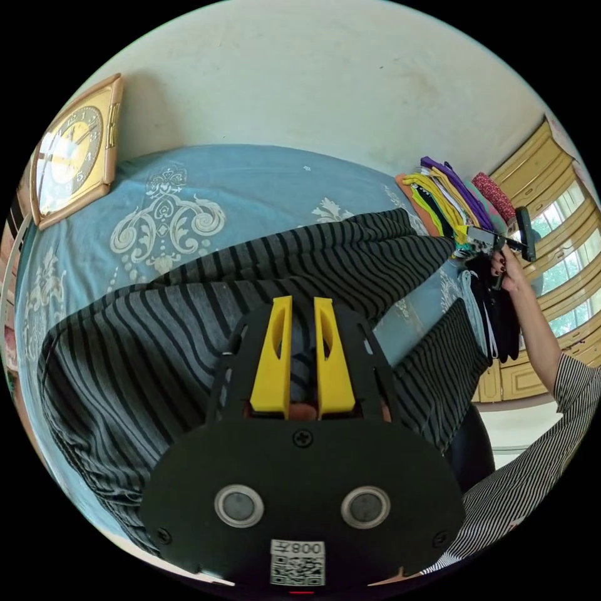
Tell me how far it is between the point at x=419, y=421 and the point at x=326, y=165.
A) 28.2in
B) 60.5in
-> A
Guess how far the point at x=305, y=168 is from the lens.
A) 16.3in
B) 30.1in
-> A
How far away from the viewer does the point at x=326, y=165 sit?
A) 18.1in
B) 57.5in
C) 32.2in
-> A
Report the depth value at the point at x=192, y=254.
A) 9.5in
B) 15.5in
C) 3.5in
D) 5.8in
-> A
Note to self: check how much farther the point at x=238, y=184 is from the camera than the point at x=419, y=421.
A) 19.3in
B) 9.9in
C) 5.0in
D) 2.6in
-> D
